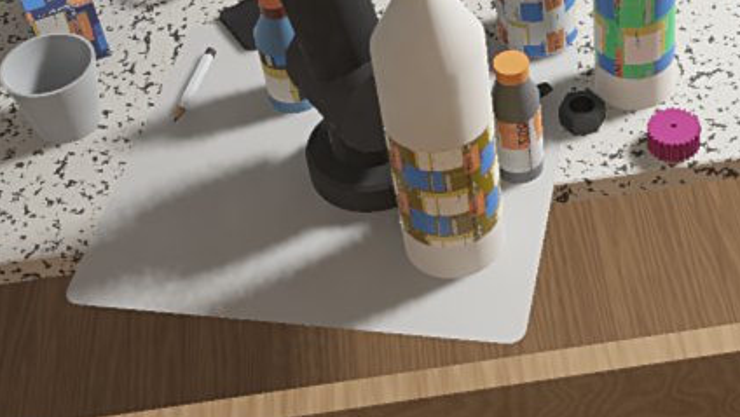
<question>How far off is the bottle at (438,123) from the pencil at (194,82) (feet)?</question>
<answer>1.3 feet</answer>
<question>Let me know whether the bottle at (438,123) is farther from the camera than 2 feet. Return a boolean.</question>
<answer>true</answer>
<question>Of the pencil at (194,82) and the point at (657,208), which lies nearer to the camera?</question>
<answer>the pencil at (194,82)</answer>
<question>I want to know how far the gear at (672,135) is from the camera. Use feet.</question>
<answer>4.2 feet</answer>
<question>Length of the straight line joining the gear at (672,135) and the point at (53,103) (feet)?</question>
<answer>1.9 feet</answer>
<question>Tell me the distance from the viewpoint to the point at (53,103). Use feet.</question>
<answer>4.5 feet</answer>
<question>Now find how far the point at (447,70) is from the point at (510,351). Use feet.</question>
<answer>3.4 feet</answer>
